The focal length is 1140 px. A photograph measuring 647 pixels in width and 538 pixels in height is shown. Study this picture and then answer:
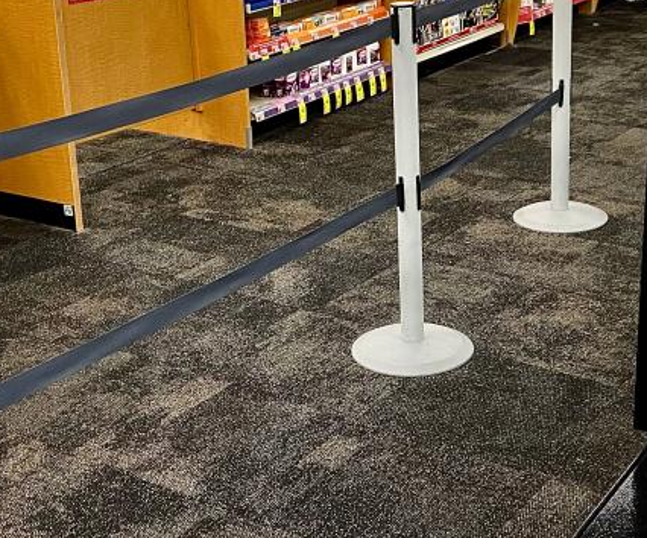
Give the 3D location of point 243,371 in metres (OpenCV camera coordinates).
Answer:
(-0.22, 0.28, 3.22)

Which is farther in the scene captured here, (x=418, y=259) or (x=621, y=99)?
(x=621, y=99)

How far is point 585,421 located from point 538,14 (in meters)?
5.30

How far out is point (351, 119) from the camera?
5752 millimetres

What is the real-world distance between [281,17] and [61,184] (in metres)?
1.94

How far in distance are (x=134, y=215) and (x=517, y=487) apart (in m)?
2.36

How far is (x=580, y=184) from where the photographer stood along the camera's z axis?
467 cm

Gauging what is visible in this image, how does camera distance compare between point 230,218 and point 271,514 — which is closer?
point 271,514

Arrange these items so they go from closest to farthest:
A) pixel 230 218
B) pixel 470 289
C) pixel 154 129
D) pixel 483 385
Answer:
pixel 483 385 < pixel 470 289 < pixel 230 218 < pixel 154 129

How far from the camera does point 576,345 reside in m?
3.27

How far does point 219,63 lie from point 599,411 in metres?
2.96

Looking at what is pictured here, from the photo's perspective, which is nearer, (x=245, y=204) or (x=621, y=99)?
(x=245, y=204)

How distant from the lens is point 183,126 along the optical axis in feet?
18.1

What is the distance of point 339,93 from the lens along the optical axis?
18.7 feet

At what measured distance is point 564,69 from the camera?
3.91 metres

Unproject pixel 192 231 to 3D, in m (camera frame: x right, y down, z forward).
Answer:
(-0.49, -0.14, 4.30)

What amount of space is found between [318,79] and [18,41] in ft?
5.85

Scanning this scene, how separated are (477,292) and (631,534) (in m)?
2.28

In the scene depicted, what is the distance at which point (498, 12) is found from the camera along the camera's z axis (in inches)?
285

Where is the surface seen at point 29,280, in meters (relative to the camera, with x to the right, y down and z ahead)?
(-0.99, 0.04, 3.94)

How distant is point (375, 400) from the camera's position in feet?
9.90

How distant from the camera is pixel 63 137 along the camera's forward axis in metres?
2.04

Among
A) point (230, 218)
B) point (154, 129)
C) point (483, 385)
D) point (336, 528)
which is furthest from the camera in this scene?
point (154, 129)
